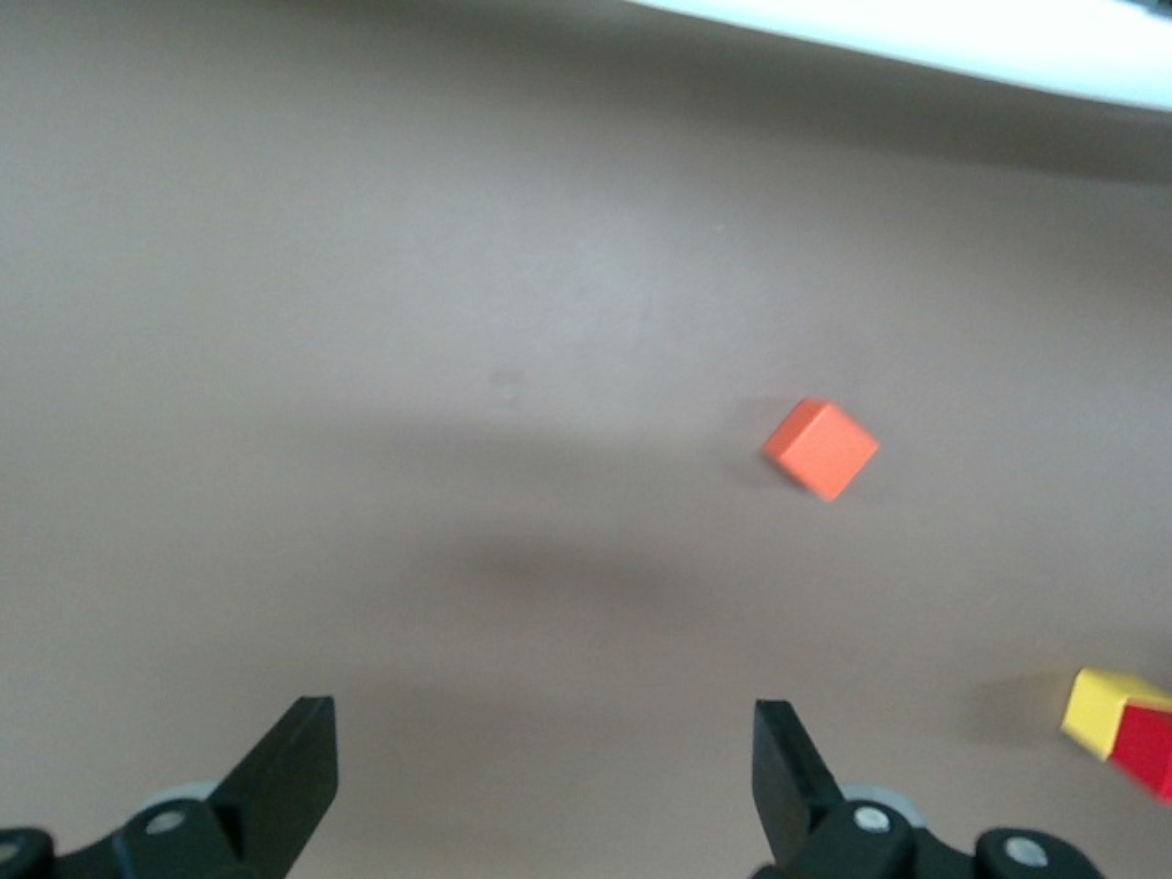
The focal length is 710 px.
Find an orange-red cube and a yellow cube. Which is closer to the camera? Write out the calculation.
Orange-red cube: pixel (819, 449), depth ≈ 49.1 cm
Yellow cube: pixel (1099, 705), depth ≈ 54.3 cm
Compare the depths: 49.1 < 54.3
Closer to the camera: orange-red cube
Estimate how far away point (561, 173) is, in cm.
50.1
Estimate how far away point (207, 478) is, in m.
0.53
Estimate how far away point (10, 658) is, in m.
0.55
